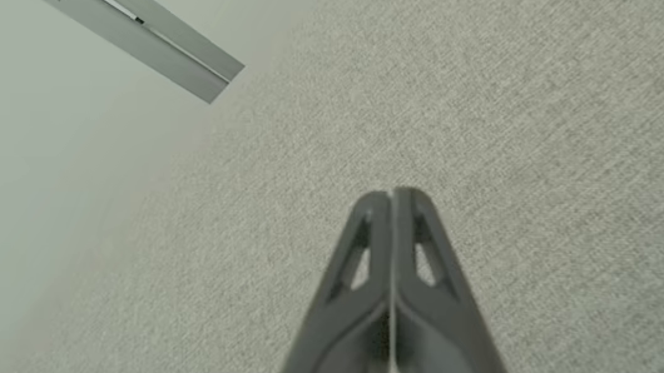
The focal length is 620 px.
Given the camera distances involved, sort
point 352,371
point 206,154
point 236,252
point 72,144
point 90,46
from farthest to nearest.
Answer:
1. point 72,144
2. point 90,46
3. point 206,154
4. point 236,252
5. point 352,371

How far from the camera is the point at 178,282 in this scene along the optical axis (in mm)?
332

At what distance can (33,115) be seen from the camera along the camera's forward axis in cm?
80.0

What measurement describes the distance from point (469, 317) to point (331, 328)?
0.056 ft

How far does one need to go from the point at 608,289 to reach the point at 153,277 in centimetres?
26.8

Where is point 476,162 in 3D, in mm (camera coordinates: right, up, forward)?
(49, 8, 209)

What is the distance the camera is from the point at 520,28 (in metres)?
0.225

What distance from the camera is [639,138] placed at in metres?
0.167

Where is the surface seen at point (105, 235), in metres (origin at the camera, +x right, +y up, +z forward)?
(-0.170, -0.037, 0.476)

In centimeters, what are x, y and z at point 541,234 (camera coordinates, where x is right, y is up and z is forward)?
(6.1, -1.4, 17.7)

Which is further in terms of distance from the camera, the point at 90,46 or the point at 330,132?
the point at 90,46

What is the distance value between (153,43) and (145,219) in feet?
1.334

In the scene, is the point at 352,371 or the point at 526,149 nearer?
the point at 352,371

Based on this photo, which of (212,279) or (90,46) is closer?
(212,279)

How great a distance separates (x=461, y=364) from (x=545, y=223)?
0.391ft

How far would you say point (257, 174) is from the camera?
1.064 ft

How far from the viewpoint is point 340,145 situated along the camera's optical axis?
0.276 m

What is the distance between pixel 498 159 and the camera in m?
0.202

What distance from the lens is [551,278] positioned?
16.9cm

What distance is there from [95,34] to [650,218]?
0.725 m

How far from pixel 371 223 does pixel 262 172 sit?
0.230 metres

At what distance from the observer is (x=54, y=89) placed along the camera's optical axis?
784 millimetres

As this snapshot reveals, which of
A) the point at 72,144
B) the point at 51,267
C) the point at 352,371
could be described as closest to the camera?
the point at 352,371
